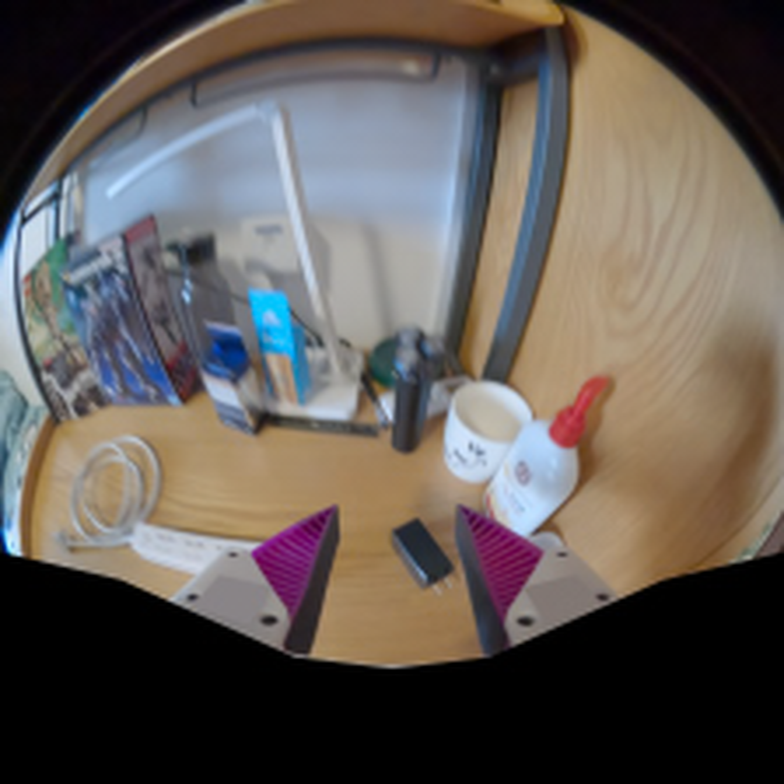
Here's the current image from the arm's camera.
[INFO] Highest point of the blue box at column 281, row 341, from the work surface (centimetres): 18.1
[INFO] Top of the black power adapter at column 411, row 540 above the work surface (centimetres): 4.3
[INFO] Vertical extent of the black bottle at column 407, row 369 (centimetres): 15.4
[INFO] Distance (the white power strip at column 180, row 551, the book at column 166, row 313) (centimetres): 32.9
